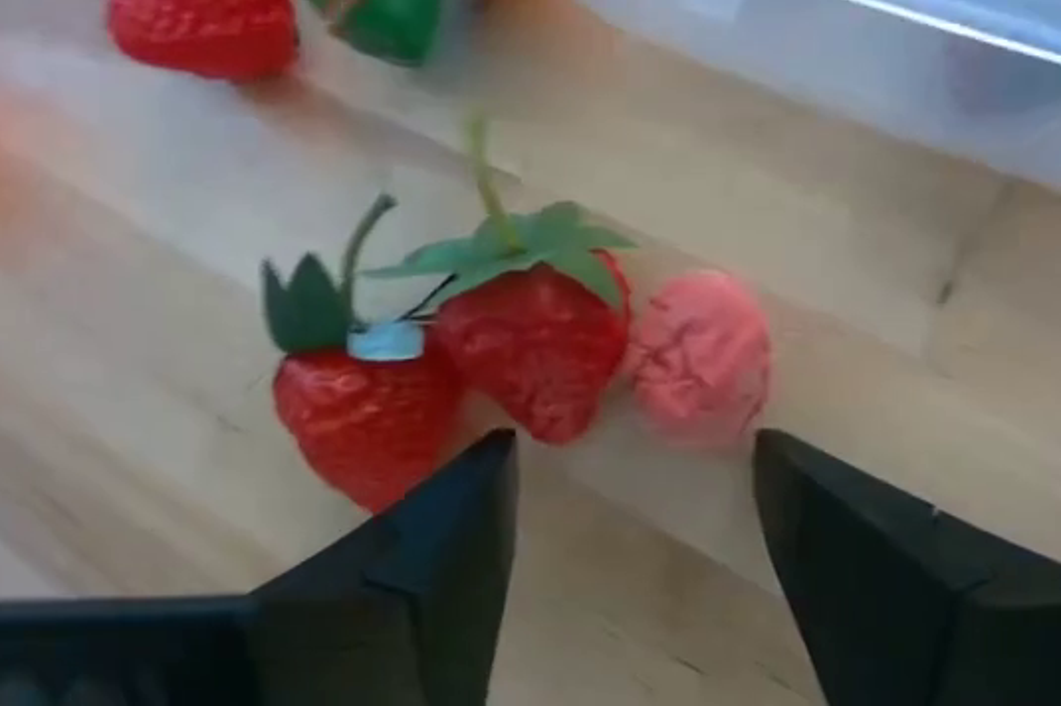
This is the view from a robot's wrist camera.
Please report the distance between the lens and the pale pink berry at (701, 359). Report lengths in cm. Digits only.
10.1
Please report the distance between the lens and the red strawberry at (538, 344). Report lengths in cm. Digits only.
10.0
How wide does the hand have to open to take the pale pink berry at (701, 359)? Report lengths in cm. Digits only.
2.4
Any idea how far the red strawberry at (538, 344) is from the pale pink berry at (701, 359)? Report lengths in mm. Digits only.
26
